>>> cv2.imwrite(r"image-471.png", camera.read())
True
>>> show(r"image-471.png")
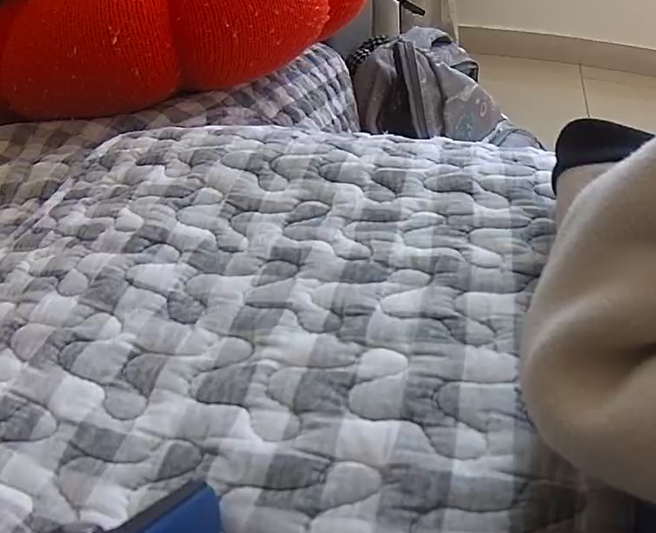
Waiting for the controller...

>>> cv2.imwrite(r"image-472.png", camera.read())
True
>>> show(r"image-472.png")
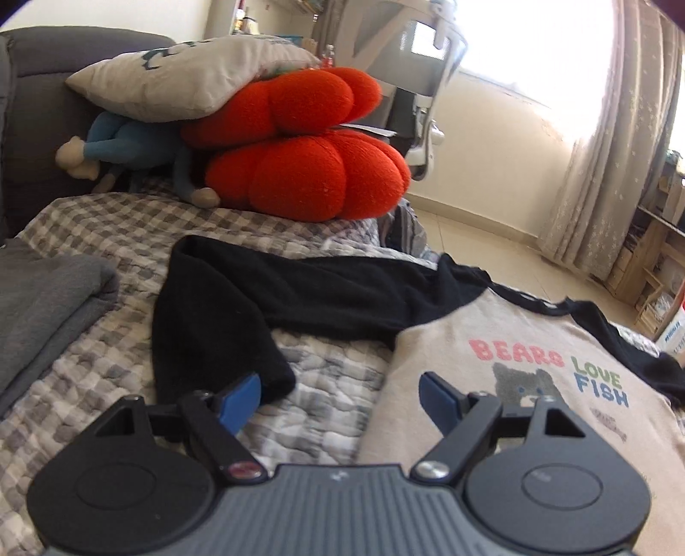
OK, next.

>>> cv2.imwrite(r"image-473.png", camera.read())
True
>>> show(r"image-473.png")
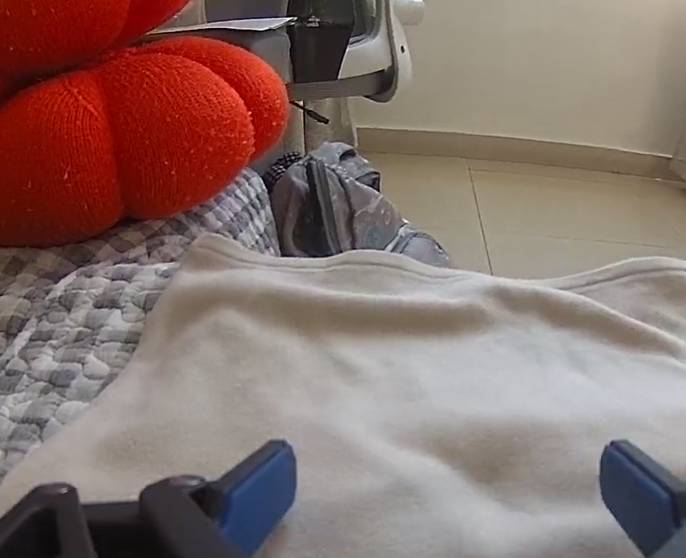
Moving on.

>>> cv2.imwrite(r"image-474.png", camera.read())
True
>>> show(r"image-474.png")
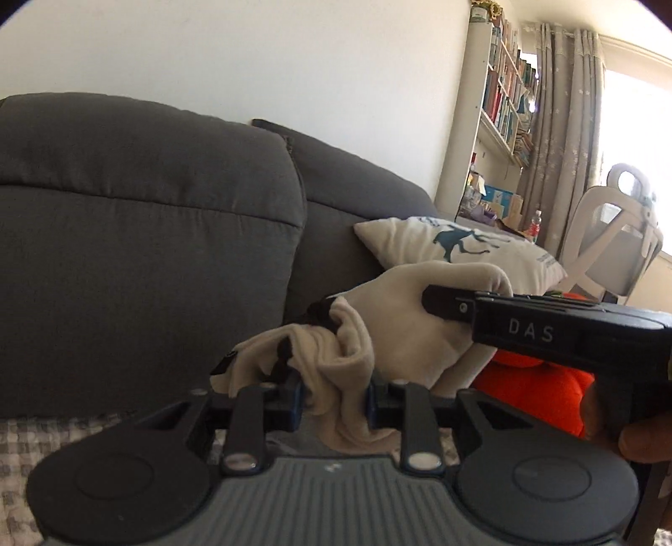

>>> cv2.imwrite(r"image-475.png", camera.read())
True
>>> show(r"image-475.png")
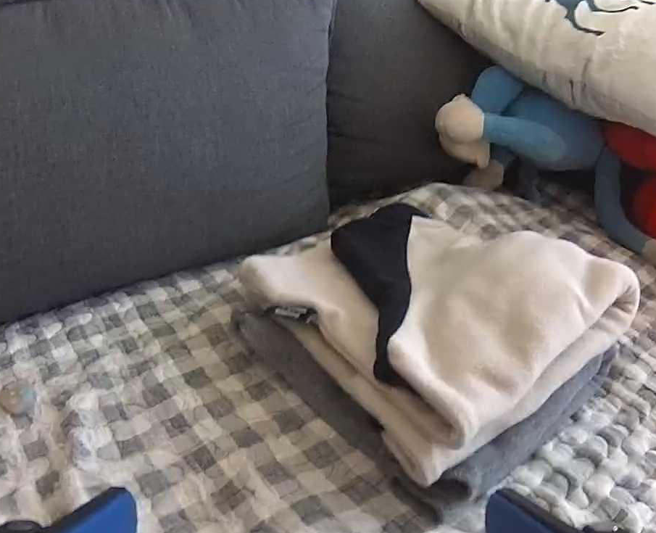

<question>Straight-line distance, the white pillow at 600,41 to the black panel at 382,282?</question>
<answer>0.382 m</answer>
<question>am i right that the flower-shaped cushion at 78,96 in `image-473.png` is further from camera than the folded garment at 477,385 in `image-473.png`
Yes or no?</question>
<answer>yes</answer>
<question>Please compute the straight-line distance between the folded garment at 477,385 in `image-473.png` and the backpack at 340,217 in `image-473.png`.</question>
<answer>0.492 m</answer>
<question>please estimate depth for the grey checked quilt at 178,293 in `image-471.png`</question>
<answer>0.227 m</answer>
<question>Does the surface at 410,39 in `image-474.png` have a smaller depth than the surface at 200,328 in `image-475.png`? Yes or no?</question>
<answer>no</answer>
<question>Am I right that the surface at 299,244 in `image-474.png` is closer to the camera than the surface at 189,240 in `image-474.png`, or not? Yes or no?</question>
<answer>no</answer>
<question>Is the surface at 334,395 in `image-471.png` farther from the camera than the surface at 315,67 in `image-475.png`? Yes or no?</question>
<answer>no</answer>
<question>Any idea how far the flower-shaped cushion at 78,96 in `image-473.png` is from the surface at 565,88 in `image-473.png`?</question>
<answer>1.987 m</answer>
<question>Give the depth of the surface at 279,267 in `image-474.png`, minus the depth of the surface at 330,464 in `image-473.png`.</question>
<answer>0.288 m</answer>
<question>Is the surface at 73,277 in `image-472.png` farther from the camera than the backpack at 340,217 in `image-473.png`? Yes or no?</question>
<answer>no</answer>
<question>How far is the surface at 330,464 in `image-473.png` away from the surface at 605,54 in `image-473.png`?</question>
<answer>2.179 m</answer>
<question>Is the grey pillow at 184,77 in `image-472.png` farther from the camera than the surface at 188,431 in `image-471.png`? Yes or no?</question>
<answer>yes</answer>
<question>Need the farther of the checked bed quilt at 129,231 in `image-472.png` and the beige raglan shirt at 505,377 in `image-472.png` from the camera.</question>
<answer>the checked bed quilt</answer>
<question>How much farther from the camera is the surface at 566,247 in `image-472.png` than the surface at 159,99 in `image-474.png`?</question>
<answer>1.325 m</answer>
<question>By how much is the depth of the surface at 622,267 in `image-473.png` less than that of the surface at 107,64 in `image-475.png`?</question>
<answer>0.091 m</answer>
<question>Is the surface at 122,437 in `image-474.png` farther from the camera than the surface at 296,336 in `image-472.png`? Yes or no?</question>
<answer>no</answer>
